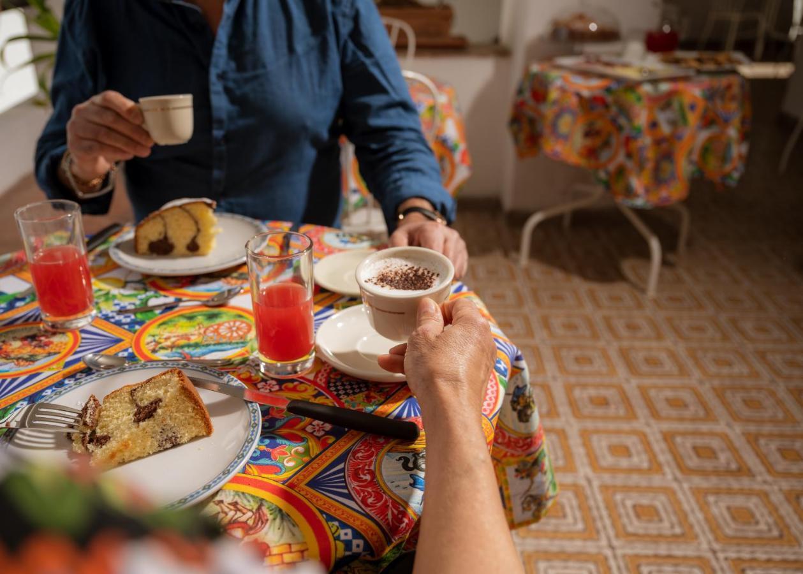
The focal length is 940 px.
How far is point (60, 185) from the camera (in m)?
1.184
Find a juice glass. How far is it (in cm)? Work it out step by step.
Position in the image: (282, 301)
Opposite edges: (279, 231), (287, 377)
Span in the image = √((287 − 279)² + (377 − 231)²) = 146 px
True span ≈ 13.4 cm
Depth = focal length × true span ÷ span in the image = 940 × 13.4 ÷ 146 = 86.3 cm
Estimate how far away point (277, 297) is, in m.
0.865
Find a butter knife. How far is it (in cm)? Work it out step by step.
Position in the image: (319, 410)
Opposite edges: (191, 380), (417, 434)
Span in the image = √((417 − 191)² + (434 − 380)²) = 232 px
True span ≈ 19.2 cm
Depth = focal length × true span ÷ span in the image = 940 × 19.2 ÷ 232 = 77.8 cm
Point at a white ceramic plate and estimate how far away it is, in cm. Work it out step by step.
Position in the image: (192, 264)
Opposite edges: (118, 264), (266, 229)
Span in the image = √((266 − 118)² + (264 − 229)²) = 152 px
True span ≈ 17.4 cm
Depth = focal length × true span ÷ span in the image = 940 × 17.4 ÷ 152 = 107.6 cm
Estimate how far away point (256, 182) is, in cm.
129.9
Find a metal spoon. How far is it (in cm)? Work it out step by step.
Position in the image: (123, 362)
Opposite edges: (81, 357), (247, 359)
Span in the image = √((247 − 81)² + (359 − 357)²) = 166 px
True span ≈ 15.1 cm
Depth = focal length × true span ÷ span in the image = 940 × 15.1 ÷ 166 = 85.5 cm
